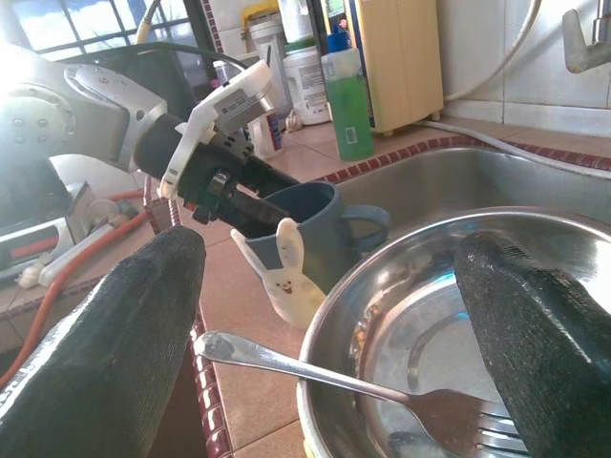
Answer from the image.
**Range to point (589, 142), in mm?**
501 mm

**Range to point (22, 257), in mm?**
805 mm

**Range to point (221, 290), in mm?**
385 mm

**Range to point (308, 287), in mm?**
260 mm

